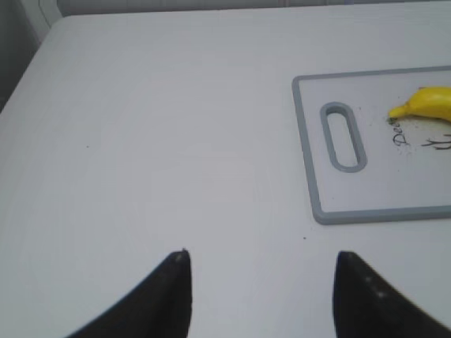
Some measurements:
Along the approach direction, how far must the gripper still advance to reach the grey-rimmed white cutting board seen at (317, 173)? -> 29.5 cm.
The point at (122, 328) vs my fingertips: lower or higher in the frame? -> Lower.
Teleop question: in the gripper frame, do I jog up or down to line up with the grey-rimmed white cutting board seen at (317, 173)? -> Down.
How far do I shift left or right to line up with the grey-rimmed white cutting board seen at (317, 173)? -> 6.3 cm right.
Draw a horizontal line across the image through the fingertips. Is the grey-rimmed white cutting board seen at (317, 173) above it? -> Yes.
